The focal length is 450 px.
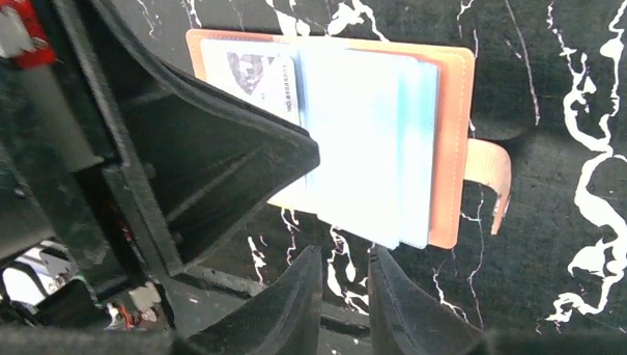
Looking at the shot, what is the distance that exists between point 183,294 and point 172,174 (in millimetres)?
300

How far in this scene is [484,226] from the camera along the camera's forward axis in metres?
0.222

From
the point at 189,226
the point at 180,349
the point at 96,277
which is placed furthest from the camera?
the point at 189,226

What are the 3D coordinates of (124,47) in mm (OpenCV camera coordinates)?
(-50, -35, 125)

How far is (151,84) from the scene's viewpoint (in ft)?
0.447

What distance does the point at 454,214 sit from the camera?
0.732 ft

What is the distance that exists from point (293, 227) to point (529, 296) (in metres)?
0.148

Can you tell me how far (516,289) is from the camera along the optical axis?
0.229m

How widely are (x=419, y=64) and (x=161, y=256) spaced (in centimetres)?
13.0

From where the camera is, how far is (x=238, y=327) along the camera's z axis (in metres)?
0.083

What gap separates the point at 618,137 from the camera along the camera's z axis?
17.1cm

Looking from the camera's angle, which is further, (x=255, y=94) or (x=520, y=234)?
(x=255, y=94)

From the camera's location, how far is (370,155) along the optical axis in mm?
227

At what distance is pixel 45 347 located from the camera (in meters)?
0.034

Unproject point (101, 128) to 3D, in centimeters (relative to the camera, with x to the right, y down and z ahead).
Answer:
(-5.6, -1.3, 12.3)

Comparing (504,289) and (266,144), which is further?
(504,289)

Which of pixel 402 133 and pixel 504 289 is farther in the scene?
pixel 504 289

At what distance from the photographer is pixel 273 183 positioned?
0.193 metres

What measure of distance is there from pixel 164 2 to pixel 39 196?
0.181m

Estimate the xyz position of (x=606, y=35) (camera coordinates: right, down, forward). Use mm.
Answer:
(108, -52, 159)

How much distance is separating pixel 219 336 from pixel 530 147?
0.165m

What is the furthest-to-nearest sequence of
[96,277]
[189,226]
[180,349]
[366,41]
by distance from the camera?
[366,41] > [189,226] > [96,277] > [180,349]

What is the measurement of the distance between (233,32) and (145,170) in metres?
0.125
